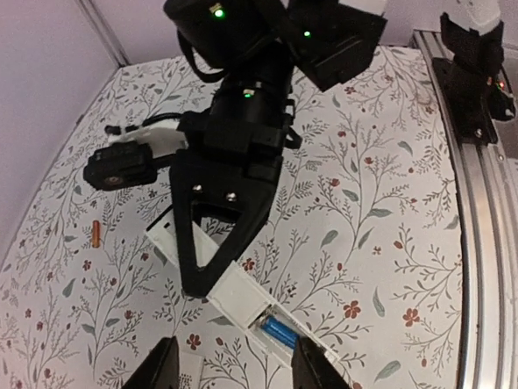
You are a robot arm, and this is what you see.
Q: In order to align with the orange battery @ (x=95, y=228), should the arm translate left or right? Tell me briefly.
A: Left, no doubt.
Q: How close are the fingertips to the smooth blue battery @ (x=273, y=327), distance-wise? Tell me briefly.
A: 86 mm.
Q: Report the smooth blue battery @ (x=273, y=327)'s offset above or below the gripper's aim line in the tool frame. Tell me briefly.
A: Move the gripper 57 mm down.
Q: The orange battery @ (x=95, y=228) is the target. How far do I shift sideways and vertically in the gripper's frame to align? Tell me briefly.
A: Move the gripper 207 mm left and 125 mm down.
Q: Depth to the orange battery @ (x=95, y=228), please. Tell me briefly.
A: I'd say 409 mm.
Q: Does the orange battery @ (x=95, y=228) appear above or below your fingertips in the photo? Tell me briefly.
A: In the photo, the orange battery @ (x=95, y=228) is above the fingertips.
